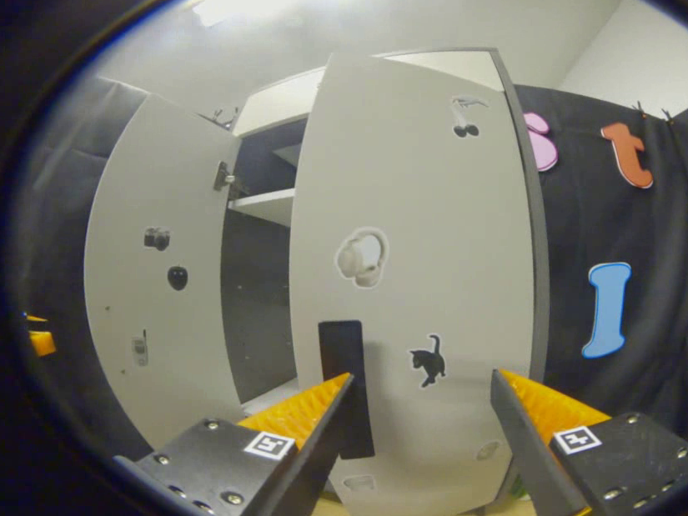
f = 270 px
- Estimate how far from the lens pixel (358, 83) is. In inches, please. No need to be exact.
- 9 in
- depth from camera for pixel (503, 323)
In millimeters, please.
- 225 mm
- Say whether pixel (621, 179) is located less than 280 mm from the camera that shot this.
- no
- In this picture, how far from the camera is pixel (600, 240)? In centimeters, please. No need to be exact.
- 46 cm
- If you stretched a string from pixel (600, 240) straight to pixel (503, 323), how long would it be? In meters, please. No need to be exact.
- 0.57 m
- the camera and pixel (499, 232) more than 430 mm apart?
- no
